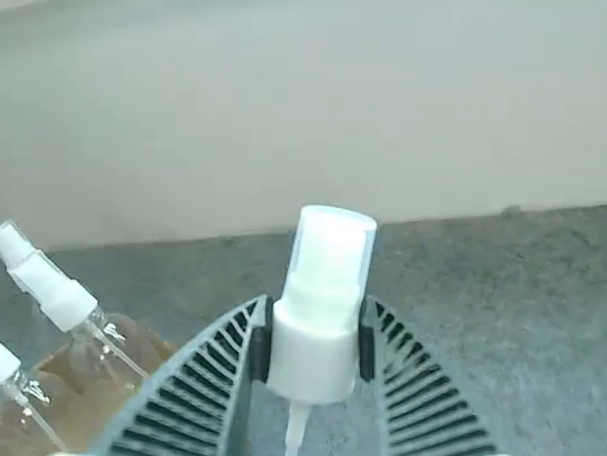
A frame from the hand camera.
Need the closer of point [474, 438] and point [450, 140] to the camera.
point [474, 438]
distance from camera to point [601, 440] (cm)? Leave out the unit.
26.1
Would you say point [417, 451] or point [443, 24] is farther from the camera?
point [443, 24]
